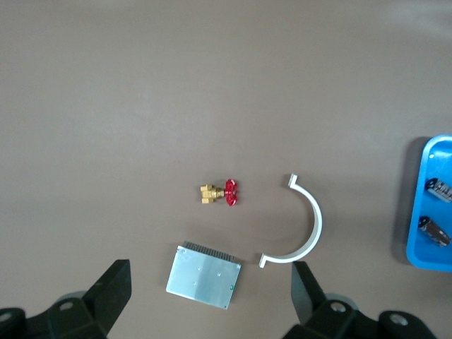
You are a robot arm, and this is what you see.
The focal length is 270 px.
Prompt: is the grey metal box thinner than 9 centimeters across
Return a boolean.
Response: false

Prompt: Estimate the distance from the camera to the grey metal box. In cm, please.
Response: 54.0 centimeters

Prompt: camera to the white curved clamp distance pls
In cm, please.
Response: 54.7 centimeters

